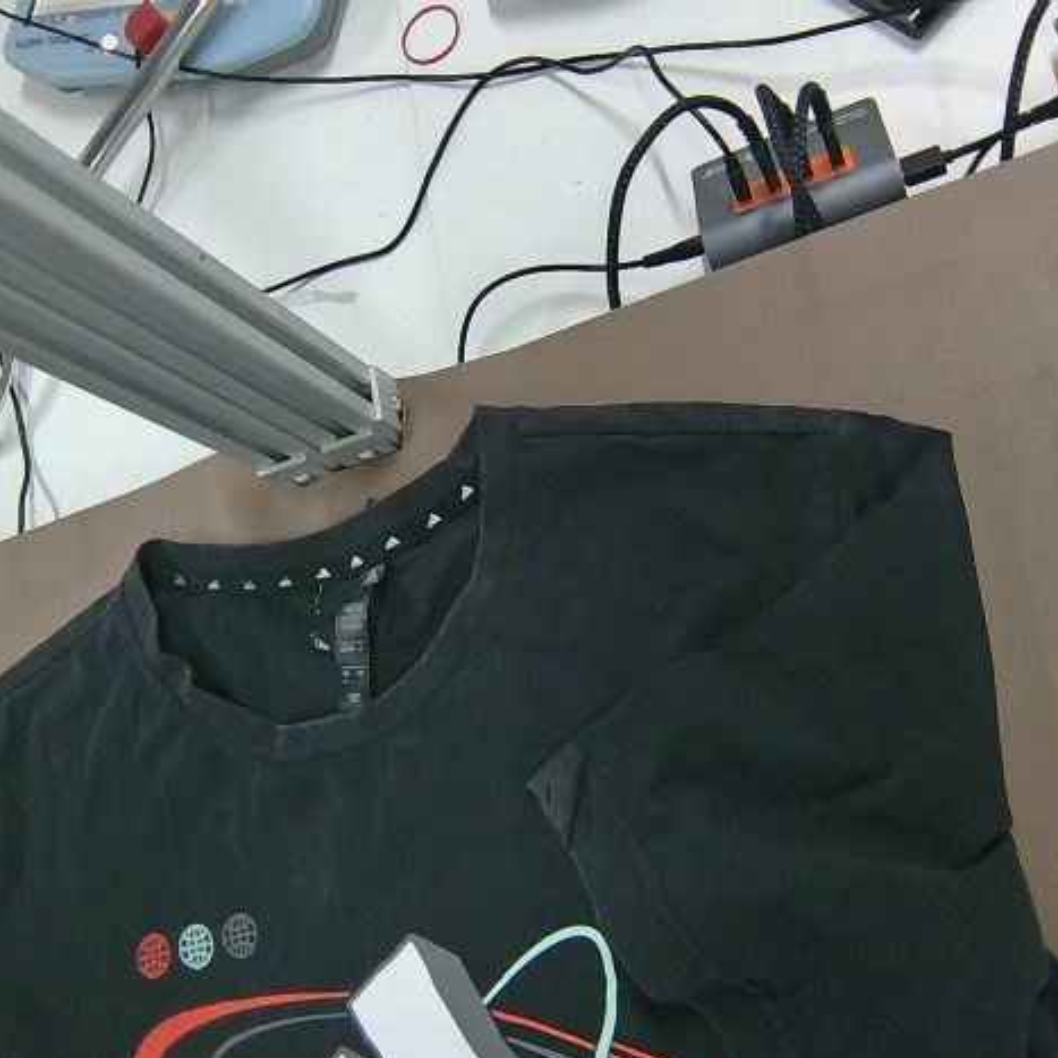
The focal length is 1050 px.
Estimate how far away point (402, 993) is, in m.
0.396
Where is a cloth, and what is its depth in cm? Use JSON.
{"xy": [640, 678], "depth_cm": 38.7}
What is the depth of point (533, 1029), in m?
0.374
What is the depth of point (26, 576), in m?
0.532
